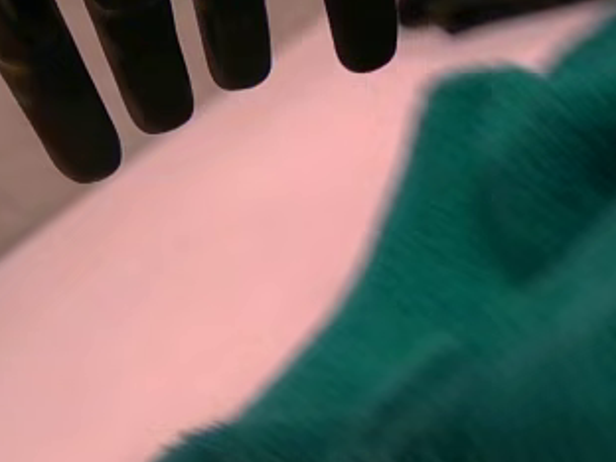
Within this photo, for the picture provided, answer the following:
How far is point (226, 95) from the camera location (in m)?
0.793

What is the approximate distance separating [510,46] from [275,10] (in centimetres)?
41.5

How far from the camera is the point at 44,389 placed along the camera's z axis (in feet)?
1.274

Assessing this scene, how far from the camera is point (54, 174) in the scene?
69.5 cm

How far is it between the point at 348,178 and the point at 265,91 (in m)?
0.300

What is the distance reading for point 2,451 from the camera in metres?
0.354

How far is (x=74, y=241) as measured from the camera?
59.7 centimetres

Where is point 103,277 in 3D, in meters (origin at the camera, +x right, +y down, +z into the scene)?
(-0.126, 0.030, 0.492)

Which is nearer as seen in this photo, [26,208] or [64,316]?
[64,316]

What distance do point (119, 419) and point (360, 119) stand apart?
26.9cm

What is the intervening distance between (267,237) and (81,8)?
390 millimetres

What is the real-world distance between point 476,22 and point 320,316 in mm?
326

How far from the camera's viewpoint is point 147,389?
0.339m

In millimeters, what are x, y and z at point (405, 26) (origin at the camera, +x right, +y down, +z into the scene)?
(83, -170, 661)

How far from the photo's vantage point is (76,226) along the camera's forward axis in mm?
630

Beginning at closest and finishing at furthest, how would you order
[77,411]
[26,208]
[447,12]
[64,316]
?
[77,411]
[64,316]
[447,12]
[26,208]

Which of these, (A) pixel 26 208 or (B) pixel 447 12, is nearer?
(B) pixel 447 12

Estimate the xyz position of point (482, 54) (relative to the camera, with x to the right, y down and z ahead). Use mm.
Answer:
(116, -117, 518)

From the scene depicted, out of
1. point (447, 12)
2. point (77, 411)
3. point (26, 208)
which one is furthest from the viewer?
point (26, 208)

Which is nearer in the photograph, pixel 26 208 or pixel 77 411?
pixel 77 411

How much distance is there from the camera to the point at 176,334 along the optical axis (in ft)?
1.223

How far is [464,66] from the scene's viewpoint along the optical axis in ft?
1.687
